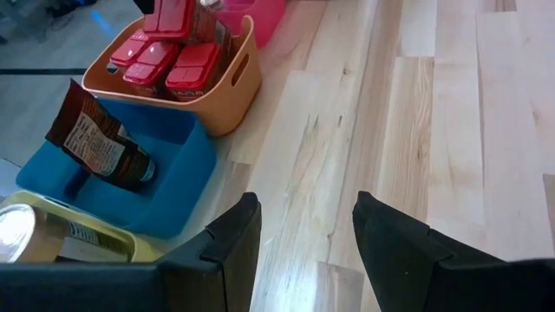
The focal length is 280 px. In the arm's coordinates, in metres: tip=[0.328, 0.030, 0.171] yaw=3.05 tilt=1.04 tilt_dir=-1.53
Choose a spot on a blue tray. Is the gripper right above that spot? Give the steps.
Blue tray: at (151, 211)
Spot straight below the gripper: (335, 299)
Offset right in the picture ~ -0.148 m
Offset up in the picture ~ 0.064 m
Picture right, in the arm's axes = (cos(yaw), sin(yaw)) = (cos(3.05), sin(3.05)) = (-0.996, 0.091)
Picture up, in the arm's axes = (-sin(yaw), cos(yaw)) = (-0.091, -0.996)
Move = offset right * picture right + offset up * picture up = -0.148 * (-0.996, 0.091) + 0.064 * (-0.091, -0.996) = (0.142, -0.077) m
New position = tip + move = (0.328, 0.030) + (0.142, -0.077) = (0.470, -0.047) m
Distance to move = sqrt(0.142**2 + (-0.077)**2) = 0.162 m
Lined up (within 0.02 m)? 0.162 >= 0.02, so no
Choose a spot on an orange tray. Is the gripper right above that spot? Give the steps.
Orange tray: at (220, 108)
Spot straight below the gripper: (335, 299)
Offset right in the picture ~ -0.099 m
Offset up in the picture ~ 0.185 m
Picture right, in the arm's axes = (cos(yaw), sin(yaw)) = (cos(3.05), sin(3.05)) = (-0.996, 0.091)
Picture up, in the arm's axes = (-sin(yaw), cos(yaw)) = (-0.091, -0.996)
Move = offset right * picture right + offset up * picture up = -0.099 * (-0.996, 0.091) + 0.185 * (-0.091, -0.996) = (0.082, -0.193) m
New position = tip + move = (0.328, 0.030) + (0.082, -0.193) = (0.410, -0.163) m
Distance to move = sqrt(0.082**2 + (-0.193)**2) = 0.210 m
Lined up (within 0.02 m)? 0.210 >= 0.02, so no
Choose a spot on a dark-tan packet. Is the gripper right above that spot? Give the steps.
Dark-tan packet: at (89, 134)
Spot straight below the gripper: (335, 299)
Offset right in the picture ~ -0.214 m
Offset up in the picture ~ 0.135 m
Picture right, in the arm's axes = (cos(yaw), sin(yaw)) = (cos(3.05), sin(3.05)) = (-0.996, 0.091)
Picture up, in the arm's axes = (-sin(yaw), cos(yaw)) = (-0.091, -0.996)
Move = offset right * picture right + offset up * picture up = -0.214 * (-0.996, 0.091) + 0.135 * (-0.091, -0.996) = (0.201, -0.154) m
New position = tip + move = (0.328, 0.030) + (0.201, -0.154) = (0.529, -0.124) m
Distance to move = sqrt(0.201**2 + (-0.154)**2) = 0.253 m
Lined up (within 0.02 m)? 0.253 >= 0.02, so no
